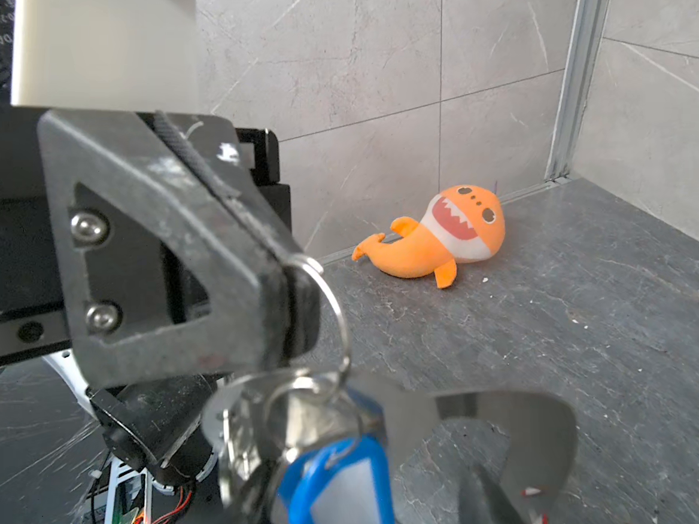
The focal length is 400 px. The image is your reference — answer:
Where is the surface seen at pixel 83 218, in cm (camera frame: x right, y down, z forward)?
(-6.2, -1.0, 9.7)

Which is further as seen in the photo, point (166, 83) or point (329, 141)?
point (329, 141)

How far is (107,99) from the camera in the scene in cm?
12.5

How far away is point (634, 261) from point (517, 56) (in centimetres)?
37.9

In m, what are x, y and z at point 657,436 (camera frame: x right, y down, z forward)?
(0.311, 0.165, 0.393)

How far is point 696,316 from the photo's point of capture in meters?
0.49

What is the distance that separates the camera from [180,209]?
7.5 cm

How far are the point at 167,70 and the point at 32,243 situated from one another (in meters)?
0.06

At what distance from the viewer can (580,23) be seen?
678 mm

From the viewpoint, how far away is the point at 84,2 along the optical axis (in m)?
0.11

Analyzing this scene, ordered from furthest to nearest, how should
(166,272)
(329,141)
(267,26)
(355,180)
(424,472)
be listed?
(355,180), (329,141), (267,26), (424,472), (166,272)

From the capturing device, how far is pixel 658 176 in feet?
2.12

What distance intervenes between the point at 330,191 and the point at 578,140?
0.52 metres

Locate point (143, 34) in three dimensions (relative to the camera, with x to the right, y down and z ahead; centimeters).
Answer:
(-6.0, -6.3, 12.0)

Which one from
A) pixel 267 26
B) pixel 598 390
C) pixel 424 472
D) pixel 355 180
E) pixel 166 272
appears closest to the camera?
pixel 166 272

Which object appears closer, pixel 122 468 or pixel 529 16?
pixel 122 468

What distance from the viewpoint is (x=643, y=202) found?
682 millimetres

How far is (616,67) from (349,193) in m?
0.51

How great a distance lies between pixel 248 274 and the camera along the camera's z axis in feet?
0.21

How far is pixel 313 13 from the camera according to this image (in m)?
0.55

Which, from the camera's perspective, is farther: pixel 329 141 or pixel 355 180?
pixel 355 180

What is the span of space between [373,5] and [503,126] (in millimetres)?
335

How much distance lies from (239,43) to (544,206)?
559 mm
